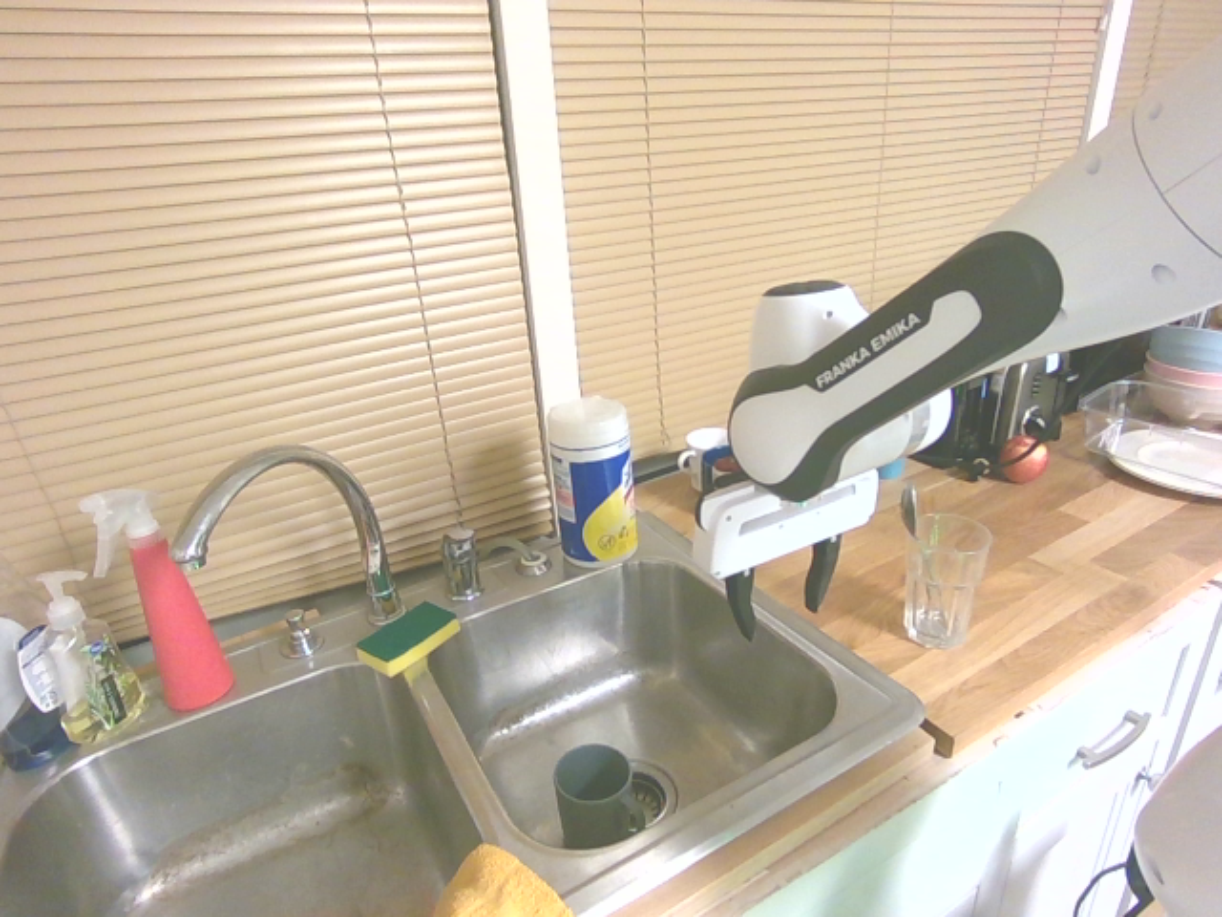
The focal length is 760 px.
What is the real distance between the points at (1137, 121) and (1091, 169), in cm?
2.8
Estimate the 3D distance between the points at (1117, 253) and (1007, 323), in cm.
5.7
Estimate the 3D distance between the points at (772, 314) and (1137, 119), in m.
0.28
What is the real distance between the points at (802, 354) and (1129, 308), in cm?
25.5
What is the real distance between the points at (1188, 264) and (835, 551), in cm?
44.8
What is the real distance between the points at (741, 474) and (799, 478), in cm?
15.3
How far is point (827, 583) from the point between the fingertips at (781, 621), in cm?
6.1
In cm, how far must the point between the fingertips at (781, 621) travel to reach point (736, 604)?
6.7
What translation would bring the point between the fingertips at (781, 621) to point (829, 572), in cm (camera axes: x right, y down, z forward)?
4.6, -5.3, -1.2
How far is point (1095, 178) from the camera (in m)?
0.38
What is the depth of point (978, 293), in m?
0.41
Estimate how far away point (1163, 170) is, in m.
0.37
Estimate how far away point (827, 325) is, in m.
0.60
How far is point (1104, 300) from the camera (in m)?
0.39
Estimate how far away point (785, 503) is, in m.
0.69
